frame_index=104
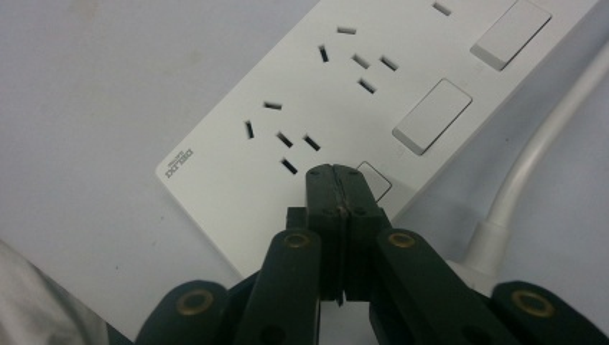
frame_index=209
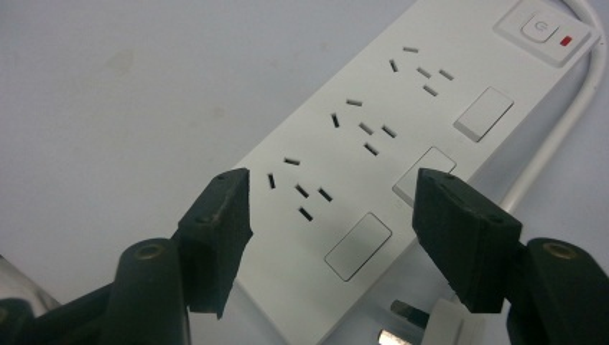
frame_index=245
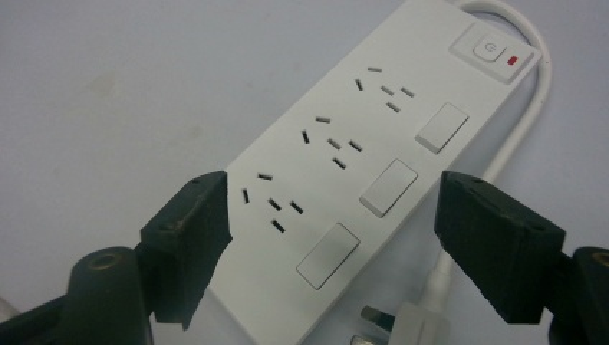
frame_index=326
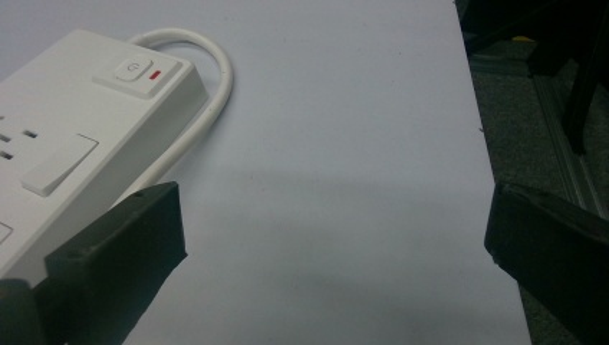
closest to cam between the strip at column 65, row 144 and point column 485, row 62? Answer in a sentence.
That would be the strip at column 65, row 144.

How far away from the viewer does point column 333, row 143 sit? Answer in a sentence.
It's 6.6 in away.

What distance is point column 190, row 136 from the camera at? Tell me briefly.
Looks like 6.1 in.

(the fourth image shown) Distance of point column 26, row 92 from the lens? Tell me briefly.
6.2 in, roughly.

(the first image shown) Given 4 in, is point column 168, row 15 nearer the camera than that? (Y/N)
N

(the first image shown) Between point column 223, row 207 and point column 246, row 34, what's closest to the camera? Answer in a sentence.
Pretty sure it's point column 223, row 207.

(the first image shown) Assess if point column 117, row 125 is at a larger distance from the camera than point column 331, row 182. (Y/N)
Y

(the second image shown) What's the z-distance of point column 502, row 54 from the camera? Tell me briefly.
Roughly 6.4 in.

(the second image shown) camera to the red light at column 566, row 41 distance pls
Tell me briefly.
Looks like 6.2 in.

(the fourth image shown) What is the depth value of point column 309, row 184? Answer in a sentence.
I'd say 6.0 in.

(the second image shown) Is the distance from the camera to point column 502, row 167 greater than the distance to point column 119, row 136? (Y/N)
N

